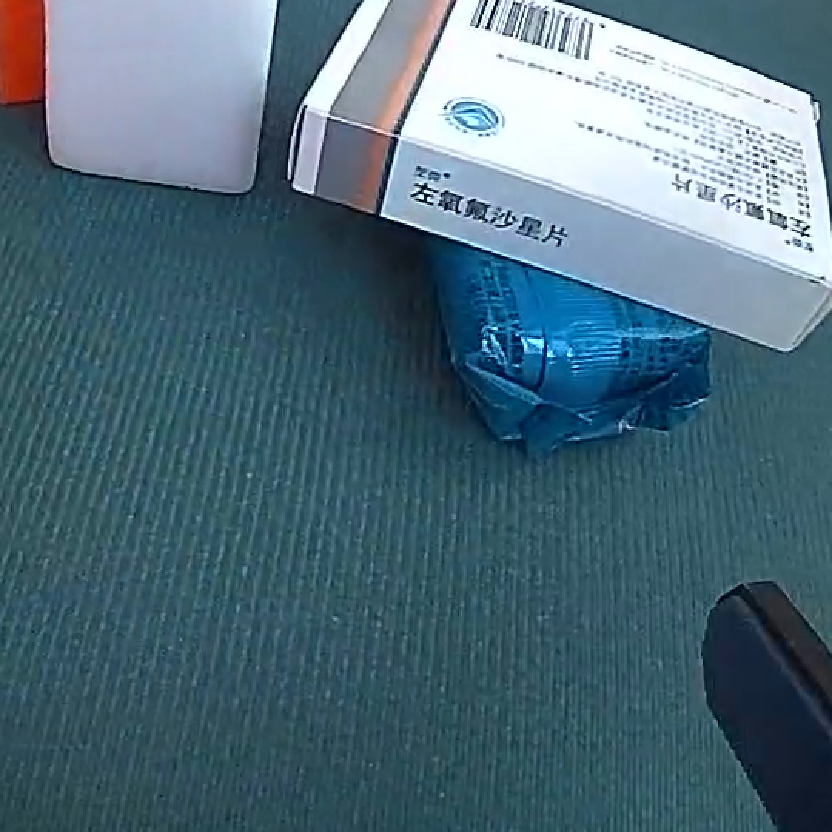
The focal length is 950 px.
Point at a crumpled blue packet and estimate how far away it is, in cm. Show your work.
Location: (569, 370)
Edge pixels: (439, 331), (693, 412)
Span in the image = sqrt((693 - 439)^2 + (412 - 331)^2) = 267 px
True span ≈ 5.0 cm
Depth = focal length * true span / span in the image = 950 * 5.0 / 267 = 17.8 cm
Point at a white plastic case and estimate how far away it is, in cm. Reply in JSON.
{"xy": [168, 46], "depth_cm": 17.4}
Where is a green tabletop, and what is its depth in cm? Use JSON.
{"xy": [168, 470], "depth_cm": 16.0}
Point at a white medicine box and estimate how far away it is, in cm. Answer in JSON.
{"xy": [577, 147], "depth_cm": 16.4}
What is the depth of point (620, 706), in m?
0.142
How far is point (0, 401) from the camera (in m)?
0.163
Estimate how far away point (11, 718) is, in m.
0.127
